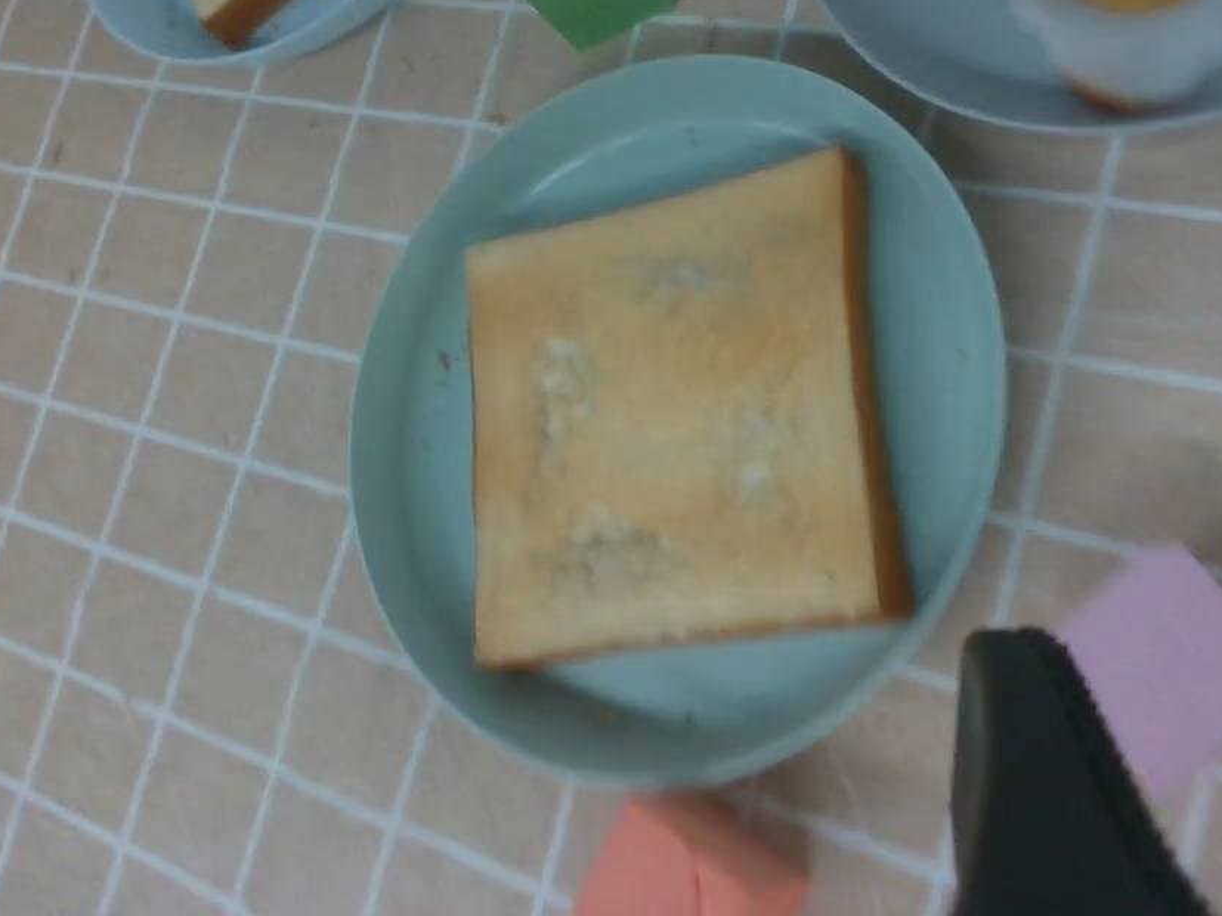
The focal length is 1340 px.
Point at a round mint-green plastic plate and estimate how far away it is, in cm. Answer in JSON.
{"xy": [656, 718], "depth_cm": 34.2}
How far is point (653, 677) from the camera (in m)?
0.347
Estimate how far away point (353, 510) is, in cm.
37.9
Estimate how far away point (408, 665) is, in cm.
38.4
